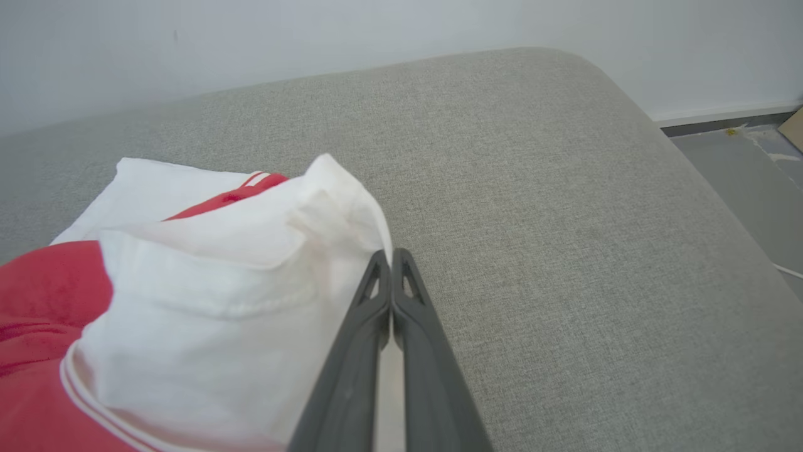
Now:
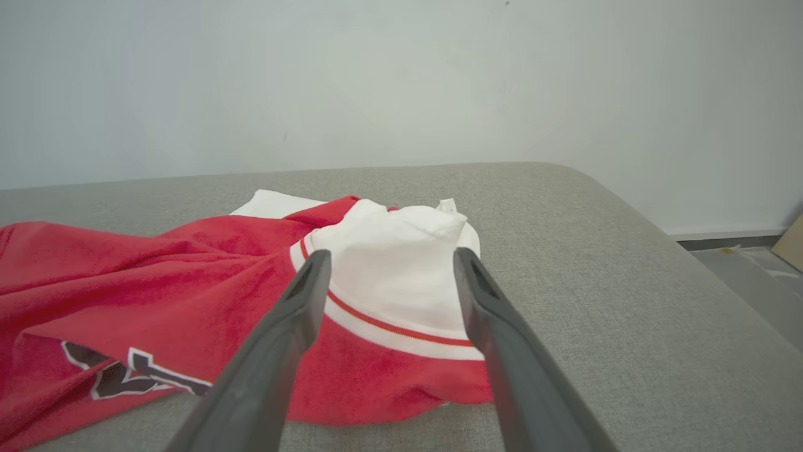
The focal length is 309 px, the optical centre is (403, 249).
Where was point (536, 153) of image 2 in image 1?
[529, 25]
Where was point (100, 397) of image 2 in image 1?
out of view
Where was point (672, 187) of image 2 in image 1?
[692, 62]
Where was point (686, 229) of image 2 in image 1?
[693, 110]
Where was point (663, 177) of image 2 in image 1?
[685, 49]
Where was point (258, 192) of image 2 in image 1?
[121, 163]
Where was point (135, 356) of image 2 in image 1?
out of view
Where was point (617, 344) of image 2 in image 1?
[618, 388]
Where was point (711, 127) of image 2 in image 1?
out of view
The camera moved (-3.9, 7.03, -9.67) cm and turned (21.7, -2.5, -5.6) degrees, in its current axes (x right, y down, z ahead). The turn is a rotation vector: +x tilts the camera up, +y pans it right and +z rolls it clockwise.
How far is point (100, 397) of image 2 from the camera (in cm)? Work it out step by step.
Same point in image 1: out of view, so can't triangulate
Depth by eye ~ 17.0 cm
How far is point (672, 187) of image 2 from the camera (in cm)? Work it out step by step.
Same point in image 1: (692, 62)
Lens distortion: too large to triangulate
Depth by eye ~ 67.9 cm
